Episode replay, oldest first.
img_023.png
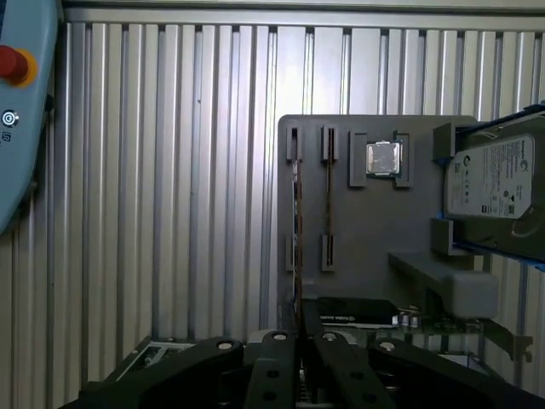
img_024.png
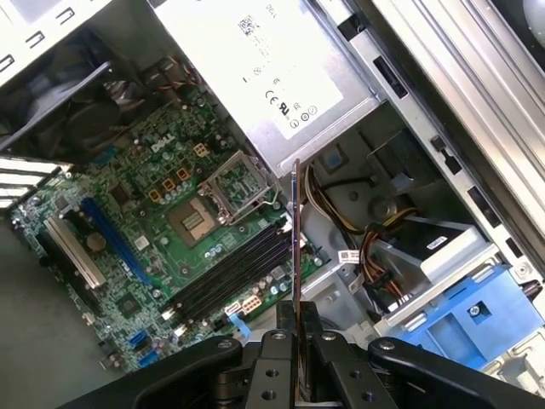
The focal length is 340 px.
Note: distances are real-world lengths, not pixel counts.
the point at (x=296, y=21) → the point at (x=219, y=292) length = 25.6 cm.
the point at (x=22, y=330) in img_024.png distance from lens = 29.4 cm.
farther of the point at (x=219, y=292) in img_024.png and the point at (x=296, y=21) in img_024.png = The point at (x=219, y=292) in img_024.png.
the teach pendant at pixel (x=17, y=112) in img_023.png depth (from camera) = 32.2 cm.
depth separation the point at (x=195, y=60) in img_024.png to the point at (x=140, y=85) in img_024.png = 4.9 cm.
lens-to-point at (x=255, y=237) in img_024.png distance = 34.3 cm.
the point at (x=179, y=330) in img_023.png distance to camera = 36.4 cm.
